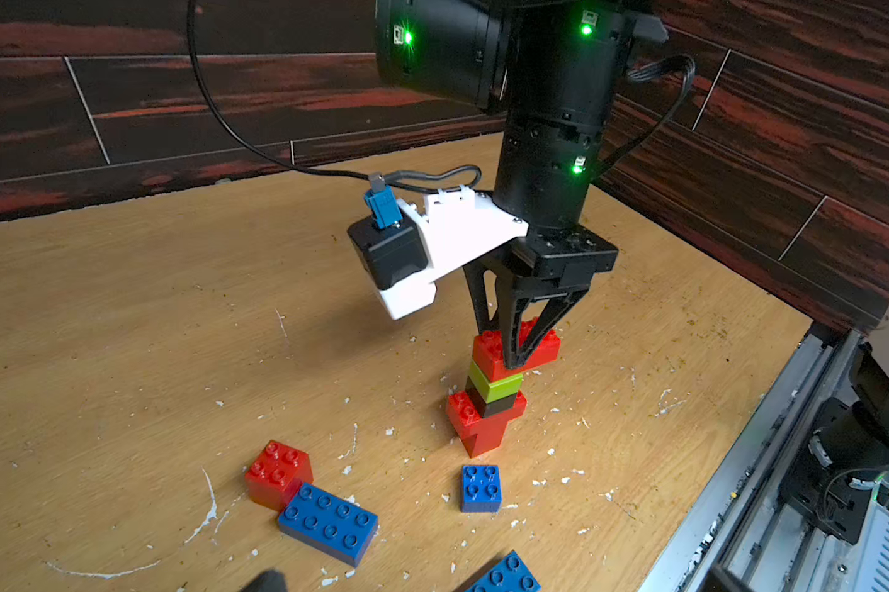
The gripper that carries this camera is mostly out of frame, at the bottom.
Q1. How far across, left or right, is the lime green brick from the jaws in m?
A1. right 0.008

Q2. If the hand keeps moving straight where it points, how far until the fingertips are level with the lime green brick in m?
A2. 0.213

